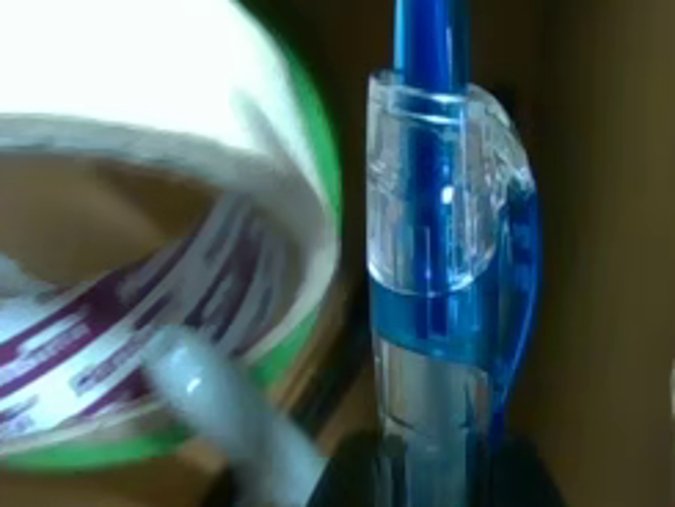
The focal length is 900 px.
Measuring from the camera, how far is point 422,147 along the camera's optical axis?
3.06 inches

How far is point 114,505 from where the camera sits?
219 millimetres

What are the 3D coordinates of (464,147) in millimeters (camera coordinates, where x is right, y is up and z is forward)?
(11, 9, 78)

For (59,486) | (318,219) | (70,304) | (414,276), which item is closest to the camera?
(414,276)

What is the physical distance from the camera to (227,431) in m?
0.141

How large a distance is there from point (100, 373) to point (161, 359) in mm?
12

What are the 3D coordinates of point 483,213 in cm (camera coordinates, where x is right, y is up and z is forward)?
(1.3, 0.4, 8.0)

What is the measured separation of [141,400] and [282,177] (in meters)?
0.054

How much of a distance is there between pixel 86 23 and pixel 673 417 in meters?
0.074

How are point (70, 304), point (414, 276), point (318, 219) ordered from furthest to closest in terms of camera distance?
point (70, 304) > point (318, 219) > point (414, 276)

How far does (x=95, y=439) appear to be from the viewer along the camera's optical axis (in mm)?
143

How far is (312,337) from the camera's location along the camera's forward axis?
19.9cm

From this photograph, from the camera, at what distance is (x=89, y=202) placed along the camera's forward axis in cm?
19.0

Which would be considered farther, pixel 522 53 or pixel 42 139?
pixel 522 53

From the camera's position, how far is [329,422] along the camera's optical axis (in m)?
0.207

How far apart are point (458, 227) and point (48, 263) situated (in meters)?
0.135

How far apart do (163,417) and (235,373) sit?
0.62 inches

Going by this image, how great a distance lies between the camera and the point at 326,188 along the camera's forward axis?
11.4 centimetres

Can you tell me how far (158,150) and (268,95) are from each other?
0.018 m

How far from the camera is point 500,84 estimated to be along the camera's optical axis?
18.1 centimetres

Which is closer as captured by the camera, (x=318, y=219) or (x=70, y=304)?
(x=318, y=219)

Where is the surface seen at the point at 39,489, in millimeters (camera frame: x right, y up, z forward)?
(-66, -52, 218)

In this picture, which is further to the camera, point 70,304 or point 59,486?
point 59,486
